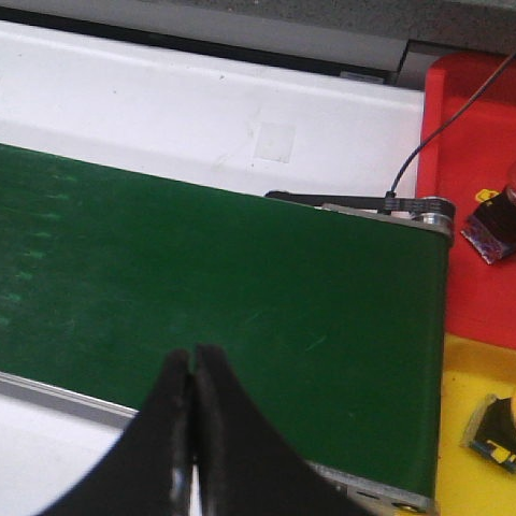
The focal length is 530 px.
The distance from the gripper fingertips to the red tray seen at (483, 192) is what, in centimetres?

33.2 cm

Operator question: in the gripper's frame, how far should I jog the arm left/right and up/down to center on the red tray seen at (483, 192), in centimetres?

19.9 cm right, then 2.5 cm down

